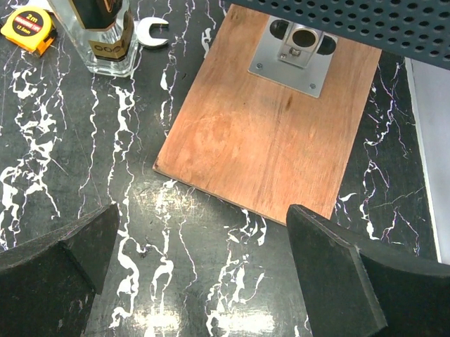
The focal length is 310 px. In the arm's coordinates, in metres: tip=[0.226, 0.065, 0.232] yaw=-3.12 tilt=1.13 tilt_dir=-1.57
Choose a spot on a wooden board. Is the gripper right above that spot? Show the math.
Wooden board: pixel (258, 145)
Spot straight below the gripper: (196, 233)
Offset right in the image: about 0.077 m
Offset up in the image: about 0.106 m
Image right, in the arm's axes = (cos(yaw), sin(yaw)) = (cos(-3.12), sin(-3.12)) = (-1.000, -0.022)
Image up, in the arm's axes = (-sin(yaw), cos(yaw)) = (0.022, -1.000)
Move = offset right * image right + offset up * image up = 0.077 * (-1.000, -0.022) + 0.106 * (0.022, -1.000) = (-0.075, -0.108) m
Target = tip + move = (0.226, 0.065) + (-0.075, -0.108) = (0.151, -0.043) m
Length of the move = sqrt((-0.075)^2 + (-0.108)^2) = 0.131 m
Lined up (within 0.02 m)? 0.131 >= 0.02, so no
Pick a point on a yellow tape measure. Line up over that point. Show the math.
Yellow tape measure: pixel (28, 29)
Spot straight below the gripper: (196, 233)
Offset right in the image: about -0.218 m
Offset up in the image: about 0.261 m
Image right, in the arm's axes = (cos(yaw), sin(yaw)) = (cos(-3.12), sin(-3.12)) = (-1.000, -0.022)
Image up, in the arm's axes = (-sin(yaw), cos(yaw)) = (0.022, -1.000)
Move = offset right * image right + offset up * image up = -0.218 * (-1.000, -0.022) + 0.261 * (0.022, -1.000) = (0.224, -0.256) m
Target = tip + move = (0.226, 0.065) + (0.224, -0.256) = (0.450, -0.191) m
Length of the move = sqrt(0.224^2 + (-0.256)^2) = 0.340 m
Already lined up (within 0.02 m)? 0.340 >= 0.02, so no
